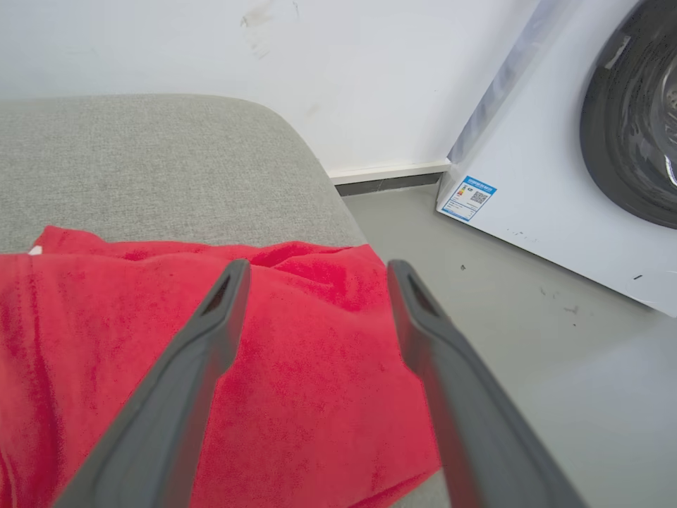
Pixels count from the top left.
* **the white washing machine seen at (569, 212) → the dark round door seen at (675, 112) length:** 29 cm
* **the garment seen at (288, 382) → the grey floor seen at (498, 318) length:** 76 cm
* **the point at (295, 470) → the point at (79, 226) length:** 18 cm
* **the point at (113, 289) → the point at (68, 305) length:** 2 cm
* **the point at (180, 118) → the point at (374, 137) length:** 49 cm
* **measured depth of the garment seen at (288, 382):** 14 cm
